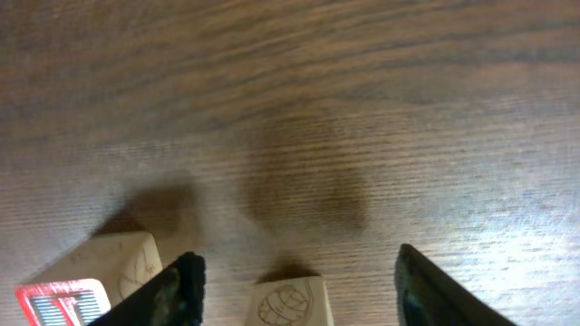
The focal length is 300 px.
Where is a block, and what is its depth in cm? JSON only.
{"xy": [288, 303], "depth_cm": 10.4}
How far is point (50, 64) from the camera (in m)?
0.103
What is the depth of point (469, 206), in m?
0.106
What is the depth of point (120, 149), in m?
0.109
